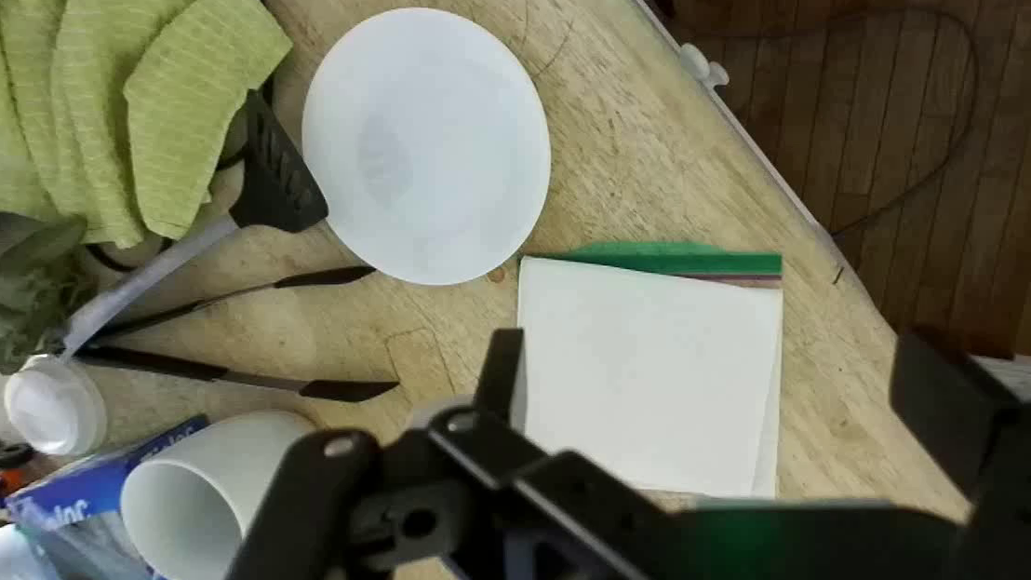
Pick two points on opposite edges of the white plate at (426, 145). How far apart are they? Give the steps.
Actual size ≈ 17.4 cm
Edges: (378, 14), (478, 277)
Size in the image = √((478 − 378)² + (277 − 14)²) = 281 px
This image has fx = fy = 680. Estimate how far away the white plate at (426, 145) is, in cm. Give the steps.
Distance from the camera = focal length × actual size ÷ size in the image = 680 × 17.4 ÷ 281 = 42.1 cm
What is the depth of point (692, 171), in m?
0.407
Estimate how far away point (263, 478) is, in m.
0.448
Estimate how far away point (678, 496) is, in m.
0.459
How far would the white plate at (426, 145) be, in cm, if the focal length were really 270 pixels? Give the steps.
Distance from the camera = focal length × actual size ÷ size in the image = 270 × 17.4 ÷ 281 = 16.7 cm
